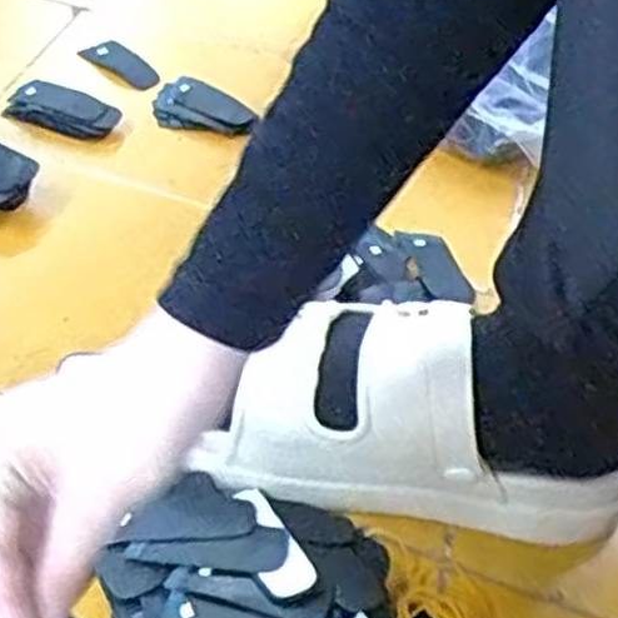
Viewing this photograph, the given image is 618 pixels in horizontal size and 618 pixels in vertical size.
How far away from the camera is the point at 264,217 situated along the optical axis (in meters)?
0.37

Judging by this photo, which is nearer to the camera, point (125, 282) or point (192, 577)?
point (192, 577)

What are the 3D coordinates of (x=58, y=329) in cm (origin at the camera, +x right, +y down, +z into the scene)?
(-15.1, 1.3, 56.8)

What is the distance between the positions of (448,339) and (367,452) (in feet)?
0.23

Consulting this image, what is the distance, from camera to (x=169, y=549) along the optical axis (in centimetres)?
46.0

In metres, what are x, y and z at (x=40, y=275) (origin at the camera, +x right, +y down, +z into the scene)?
(-0.171, -0.021, 0.596)

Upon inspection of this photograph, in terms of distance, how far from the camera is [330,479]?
0.50m

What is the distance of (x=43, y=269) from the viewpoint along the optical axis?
1.969 feet

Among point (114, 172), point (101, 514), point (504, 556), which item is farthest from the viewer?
point (114, 172)

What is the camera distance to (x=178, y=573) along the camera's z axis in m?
0.45

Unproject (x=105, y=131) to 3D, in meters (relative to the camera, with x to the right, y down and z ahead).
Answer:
(-0.149, -0.130, 0.685)

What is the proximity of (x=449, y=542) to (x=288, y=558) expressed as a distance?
0.337 ft

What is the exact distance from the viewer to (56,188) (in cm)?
64.4

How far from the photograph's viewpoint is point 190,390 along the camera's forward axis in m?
0.35

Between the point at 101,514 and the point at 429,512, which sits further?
the point at 429,512

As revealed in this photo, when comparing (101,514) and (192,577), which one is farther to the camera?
(192,577)

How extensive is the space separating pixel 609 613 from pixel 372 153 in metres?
0.28

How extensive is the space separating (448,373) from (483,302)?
19.6 cm

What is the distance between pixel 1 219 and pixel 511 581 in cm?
37.4

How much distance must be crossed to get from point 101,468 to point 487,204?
43.0cm

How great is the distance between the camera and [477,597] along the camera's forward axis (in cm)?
49.0

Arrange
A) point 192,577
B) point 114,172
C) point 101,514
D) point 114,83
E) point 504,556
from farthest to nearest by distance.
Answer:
point 114,83, point 114,172, point 504,556, point 192,577, point 101,514

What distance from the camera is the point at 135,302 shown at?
0.59m
